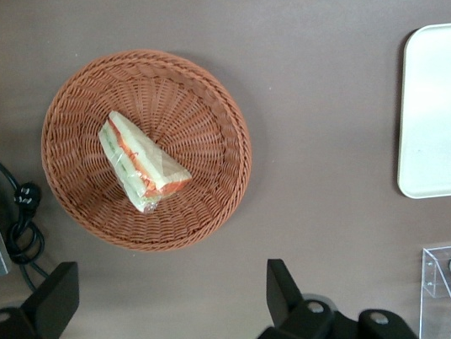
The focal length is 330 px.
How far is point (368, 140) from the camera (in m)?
0.51
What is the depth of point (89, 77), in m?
0.43
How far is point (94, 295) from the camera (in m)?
0.57
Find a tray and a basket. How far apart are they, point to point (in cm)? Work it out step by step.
Tray: at (443, 111), depth: about 49.7 cm
Basket: at (192, 115), depth: about 48.5 cm
Offset in the image plane: about 38.3 cm
Depth offset = 49.7 - 48.5 = 1.2 cm
Distance = sqrt(offset in the image plane^2 + depth offset^2) = sqrt(38.3^2 + 1.2^2) = 38.3 cm
